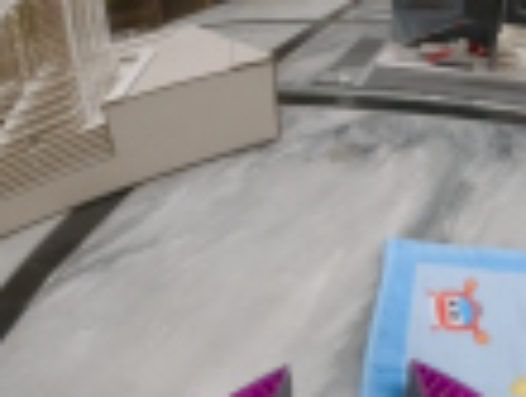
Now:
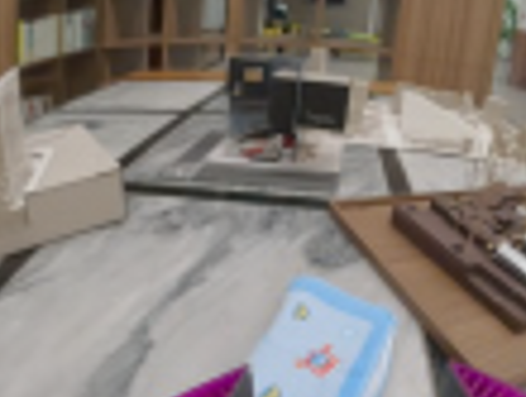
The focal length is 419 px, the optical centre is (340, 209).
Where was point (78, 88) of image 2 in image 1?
[177, 13]
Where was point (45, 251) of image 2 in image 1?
[143, 193]
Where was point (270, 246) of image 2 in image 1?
[524, 182]
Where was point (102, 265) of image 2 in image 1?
[251, 215]
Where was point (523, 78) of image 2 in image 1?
out of view
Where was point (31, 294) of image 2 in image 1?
[115, 274]
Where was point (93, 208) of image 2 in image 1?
[225, 122]
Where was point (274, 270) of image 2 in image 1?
out of view
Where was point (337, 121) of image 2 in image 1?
out of view
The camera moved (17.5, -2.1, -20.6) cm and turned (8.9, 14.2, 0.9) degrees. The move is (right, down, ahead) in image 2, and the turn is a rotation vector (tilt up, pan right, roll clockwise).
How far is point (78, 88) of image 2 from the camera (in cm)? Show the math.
In image 1: (177, 13)
Lens distortion: too large to triangulate
Depth ≈ 261.8 cm
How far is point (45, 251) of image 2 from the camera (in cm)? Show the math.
In image 1: (143, 193)
Lens distortion: too large to triangulate
Depth ≈ 50.2 cm
